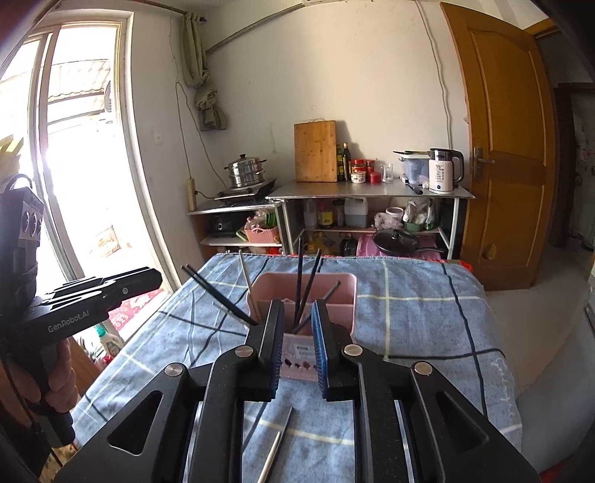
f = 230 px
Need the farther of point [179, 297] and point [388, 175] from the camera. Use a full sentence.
Comparing how far point [179, 297] and point [388, 175] are from the camera, the farther is point [388, 175].
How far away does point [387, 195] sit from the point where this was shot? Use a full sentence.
The range from the camera to point [387, 195] is 110.6 cm.
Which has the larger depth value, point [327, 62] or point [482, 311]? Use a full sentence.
Out of point [327, 62] and point [482, 311], the one further from the camera is point [327, 62].
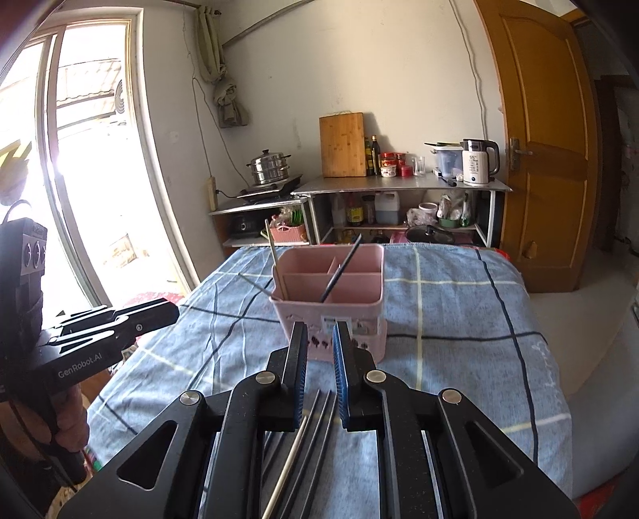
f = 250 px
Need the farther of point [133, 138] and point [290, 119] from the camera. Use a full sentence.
Comparing how far point [133, 138] and point [290, 119] are from the camera, the farther is point [290, 119].
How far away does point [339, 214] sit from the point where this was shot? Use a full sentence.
The range from the camera to point [339, 214] is 163.2 cm.
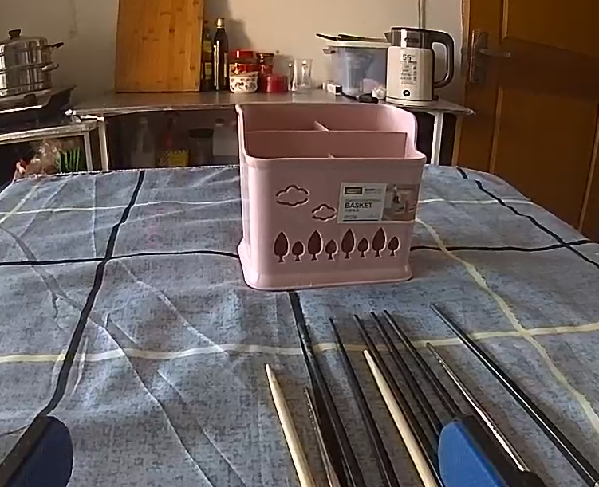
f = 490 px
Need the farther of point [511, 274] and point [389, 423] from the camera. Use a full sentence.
Comparing how far point [511, 274] and point [389, 423] are from the camera, the farther is point [511, 274].
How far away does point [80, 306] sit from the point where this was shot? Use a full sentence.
The range from the camera to point [80, 306] is 35.5 cm.
